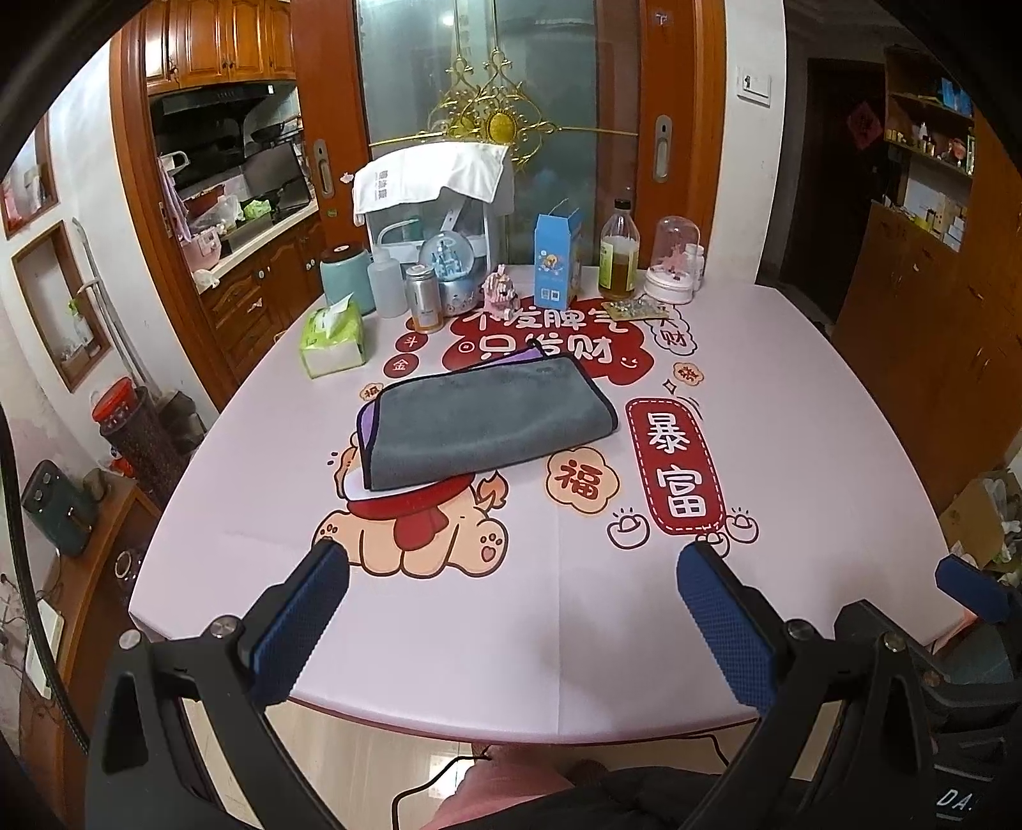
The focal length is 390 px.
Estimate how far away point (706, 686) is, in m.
0.259
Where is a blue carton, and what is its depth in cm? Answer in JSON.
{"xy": [559, 228], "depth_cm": 58.5}
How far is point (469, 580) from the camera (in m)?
0.350
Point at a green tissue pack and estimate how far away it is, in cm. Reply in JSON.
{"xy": [335, 332], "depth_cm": 56.8}
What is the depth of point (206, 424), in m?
1.349
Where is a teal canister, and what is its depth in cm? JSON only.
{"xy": [345, 264], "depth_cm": 63.9}
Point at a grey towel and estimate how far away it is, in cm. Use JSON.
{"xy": [530, 405], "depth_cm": 49.6}
